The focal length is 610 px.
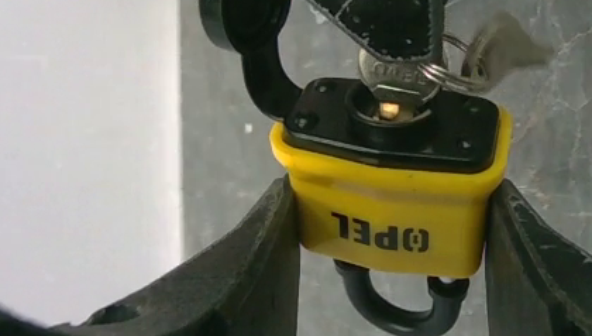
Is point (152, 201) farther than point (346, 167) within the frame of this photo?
Yes

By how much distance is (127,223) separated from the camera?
2.092 feet

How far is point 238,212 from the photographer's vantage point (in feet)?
1.662

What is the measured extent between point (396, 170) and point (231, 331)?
5.0 centimetres

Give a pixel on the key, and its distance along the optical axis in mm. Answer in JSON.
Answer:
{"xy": [396, 75], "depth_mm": 117}

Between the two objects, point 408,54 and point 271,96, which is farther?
point 271,96

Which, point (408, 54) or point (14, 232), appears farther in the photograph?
point (14, 232)

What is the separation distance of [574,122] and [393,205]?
0.130 m

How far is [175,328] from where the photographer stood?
7.1cm

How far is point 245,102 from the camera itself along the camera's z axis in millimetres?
474

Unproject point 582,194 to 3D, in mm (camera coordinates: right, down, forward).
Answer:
(110, 11, 220)

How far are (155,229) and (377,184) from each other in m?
0.553

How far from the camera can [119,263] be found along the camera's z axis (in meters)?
0.644

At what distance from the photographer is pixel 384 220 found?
0.424 ft

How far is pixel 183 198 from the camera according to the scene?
0.616 meters

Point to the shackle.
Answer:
[403, 305]

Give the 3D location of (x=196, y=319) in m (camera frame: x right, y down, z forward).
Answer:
(-0.011, 0.017, 0.076)

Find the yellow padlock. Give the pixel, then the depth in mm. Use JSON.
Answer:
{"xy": [389, 171], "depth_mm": 118}

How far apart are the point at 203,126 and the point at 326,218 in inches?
16.85

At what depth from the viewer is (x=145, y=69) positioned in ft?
1.997
